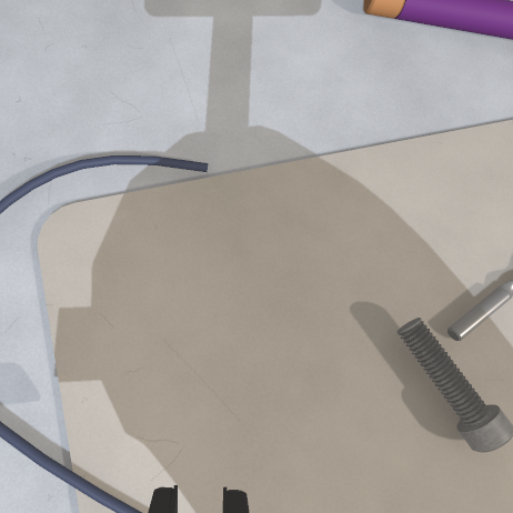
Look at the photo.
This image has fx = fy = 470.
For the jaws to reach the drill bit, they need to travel 10.9 cm to the right, 2.1 cm up and 7.4 cm forward.
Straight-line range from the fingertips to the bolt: 9.8 cm.
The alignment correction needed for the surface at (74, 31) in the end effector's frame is 5.8 cm to the left and 11.4 cm up.
